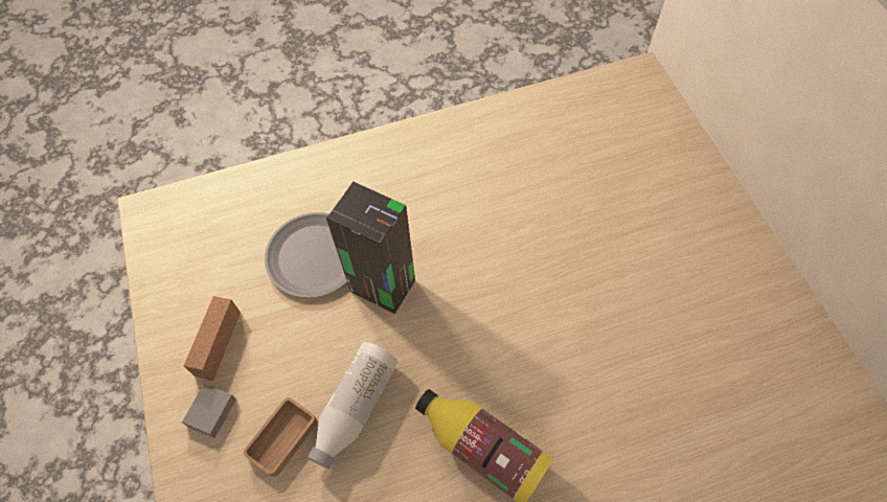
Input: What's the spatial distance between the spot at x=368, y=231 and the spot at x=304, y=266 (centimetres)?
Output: 23.5 cm.
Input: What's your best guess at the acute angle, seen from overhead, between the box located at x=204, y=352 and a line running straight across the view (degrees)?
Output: 77°.
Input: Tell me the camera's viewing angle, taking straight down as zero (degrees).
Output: 29°.
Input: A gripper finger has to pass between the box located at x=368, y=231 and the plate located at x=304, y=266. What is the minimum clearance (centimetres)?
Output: 0.7 cm.
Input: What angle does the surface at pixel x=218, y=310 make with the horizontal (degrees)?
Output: 0°.
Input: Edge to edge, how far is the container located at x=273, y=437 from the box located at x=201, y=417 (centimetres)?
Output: 4.8 cm.
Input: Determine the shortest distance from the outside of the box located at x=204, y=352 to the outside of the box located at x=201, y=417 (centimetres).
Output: 1.0 cm.
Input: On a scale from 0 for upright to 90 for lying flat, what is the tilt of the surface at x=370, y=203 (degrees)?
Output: 90°.
